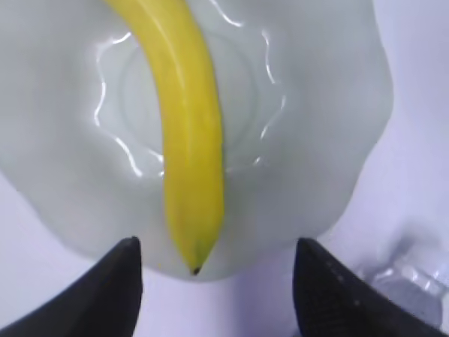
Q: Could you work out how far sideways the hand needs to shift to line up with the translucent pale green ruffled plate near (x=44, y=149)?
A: 10 cm to the left
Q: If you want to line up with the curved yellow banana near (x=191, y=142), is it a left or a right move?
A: Left
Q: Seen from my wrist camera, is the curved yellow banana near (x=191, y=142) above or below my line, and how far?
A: 1 cm up
